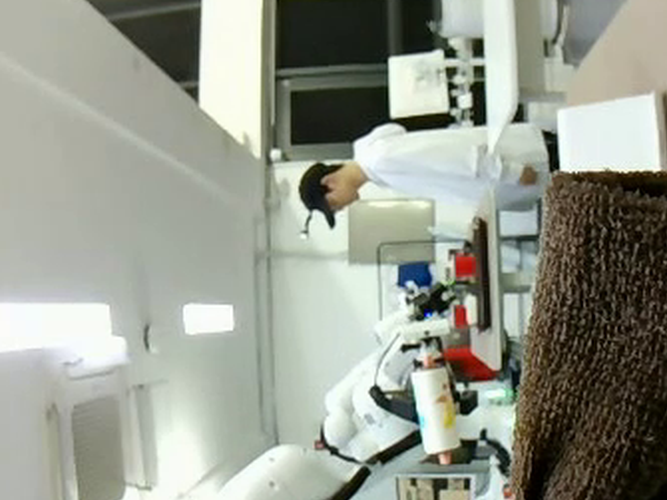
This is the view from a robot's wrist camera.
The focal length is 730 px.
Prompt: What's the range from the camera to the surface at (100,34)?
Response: 316.0 centimetres

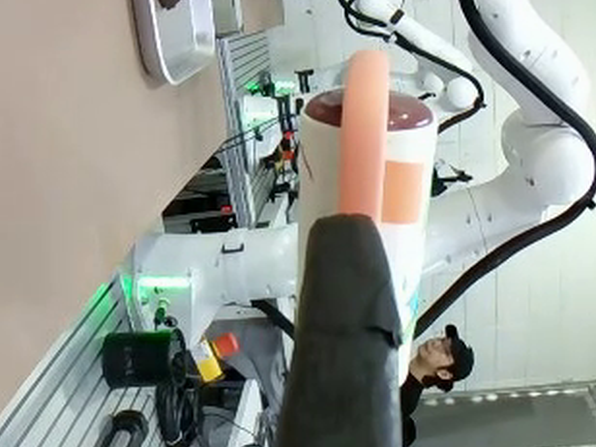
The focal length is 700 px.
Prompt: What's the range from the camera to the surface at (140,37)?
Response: 75.8 centimetres

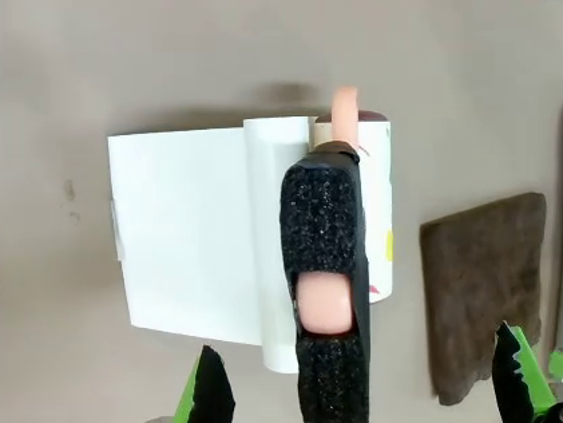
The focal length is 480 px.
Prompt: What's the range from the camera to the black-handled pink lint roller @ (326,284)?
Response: 12.9 centimetres

